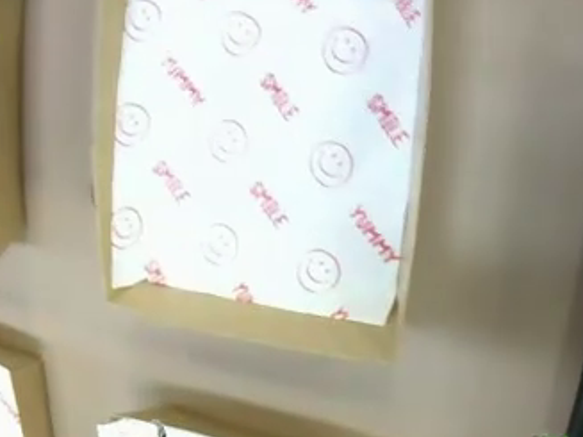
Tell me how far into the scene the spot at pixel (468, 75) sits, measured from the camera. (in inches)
roughly 8.7 in

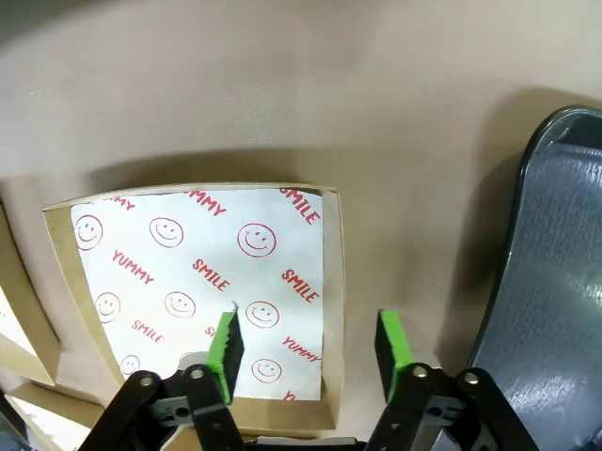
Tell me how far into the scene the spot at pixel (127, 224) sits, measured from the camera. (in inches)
roughly 5.9 in

